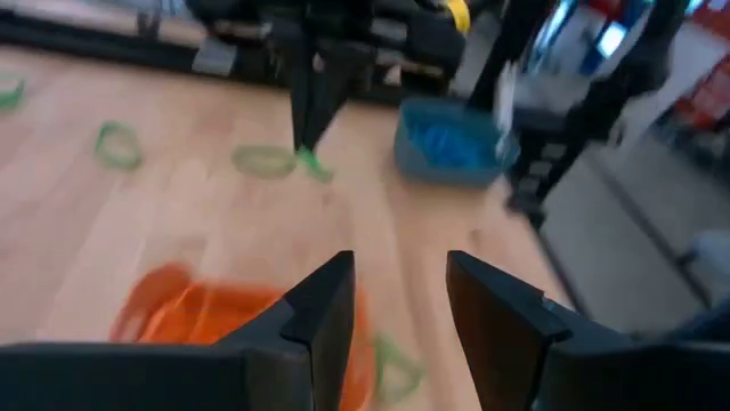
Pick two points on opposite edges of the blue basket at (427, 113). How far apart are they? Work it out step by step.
Physical size ≈ 16.6 cm
Opposite edges: (395, 135), (518, 154)
Size in pixels = √((518 − 395)² + (154 − 135)²) = 124 px
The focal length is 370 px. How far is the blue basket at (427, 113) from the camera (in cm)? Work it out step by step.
Distance from the camera = focal length × physical size / size in pixels = 370 × 16.6 / 124 = 49.5 cm
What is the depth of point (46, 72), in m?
0.448
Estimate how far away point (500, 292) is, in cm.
7.6
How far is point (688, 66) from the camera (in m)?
2.816
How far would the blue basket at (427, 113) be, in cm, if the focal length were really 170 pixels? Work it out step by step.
Distance from the camera = focal length × physical size / size in pixels = 170 × 16.6 / 124 = 22.8 cm
